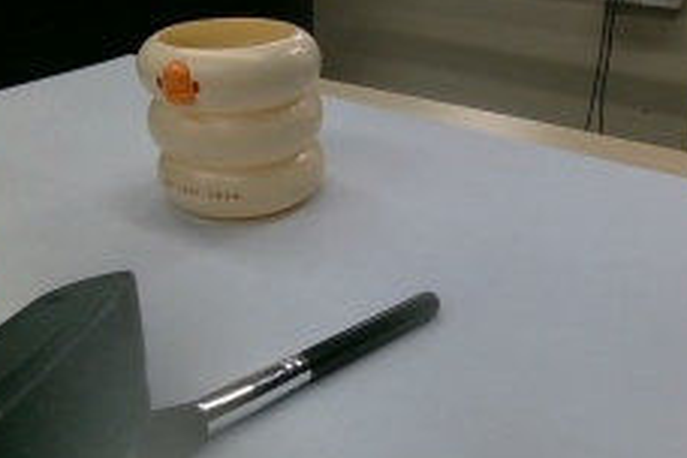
Query: closer one? the cream ringed cup / the black makeup brush
Result: The black makeup brush
Query: Do you know how wide the cream ringed cup is?
Result: 0.096 m
Query: Please give distance of the black makeup brush located at (293,375) from the cream ringed cup located at (233,125).
Result: 0.157 m
